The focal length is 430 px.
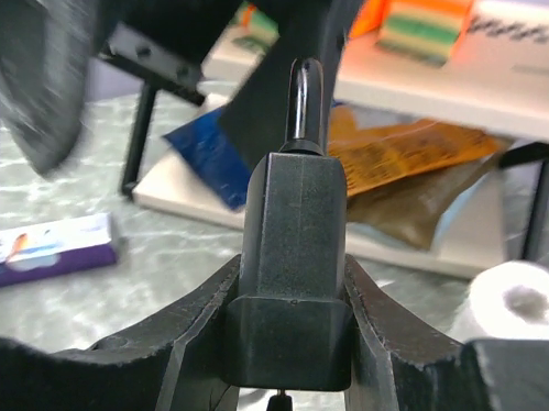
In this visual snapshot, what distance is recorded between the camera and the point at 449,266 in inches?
18.92

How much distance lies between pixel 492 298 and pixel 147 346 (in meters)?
0.372

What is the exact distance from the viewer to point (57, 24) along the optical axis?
93 mm

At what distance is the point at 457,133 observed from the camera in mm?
549

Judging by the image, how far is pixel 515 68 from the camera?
1.272 ft

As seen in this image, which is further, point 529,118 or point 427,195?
point 427,195

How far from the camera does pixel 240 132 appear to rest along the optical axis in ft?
0.634

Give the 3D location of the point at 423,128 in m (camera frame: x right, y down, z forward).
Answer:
(0.199, -0.104, 0.566)

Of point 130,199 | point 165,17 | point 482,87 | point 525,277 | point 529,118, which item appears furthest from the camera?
point 130,199

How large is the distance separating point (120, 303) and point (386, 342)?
1.504 feet

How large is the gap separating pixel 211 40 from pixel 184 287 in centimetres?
35.1

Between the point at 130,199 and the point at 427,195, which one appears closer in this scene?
the point at 427,195

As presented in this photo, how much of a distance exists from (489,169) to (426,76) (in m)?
0.259

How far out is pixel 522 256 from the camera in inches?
19.04

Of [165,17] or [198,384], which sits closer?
[198,384]

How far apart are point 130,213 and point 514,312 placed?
45.8 cm

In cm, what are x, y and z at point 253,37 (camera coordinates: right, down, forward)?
(-1.9, -15.7, 40.8)

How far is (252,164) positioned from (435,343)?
0.411ft

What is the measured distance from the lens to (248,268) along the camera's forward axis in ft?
0.301

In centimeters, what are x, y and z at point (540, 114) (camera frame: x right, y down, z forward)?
(21.3, -7.3, 33.0)

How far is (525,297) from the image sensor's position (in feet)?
1.226

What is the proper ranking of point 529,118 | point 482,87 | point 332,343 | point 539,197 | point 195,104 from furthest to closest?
point 195,104
point 539,197
point 482,87
point 529,118
point 332,343

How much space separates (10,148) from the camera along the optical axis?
0.670 m
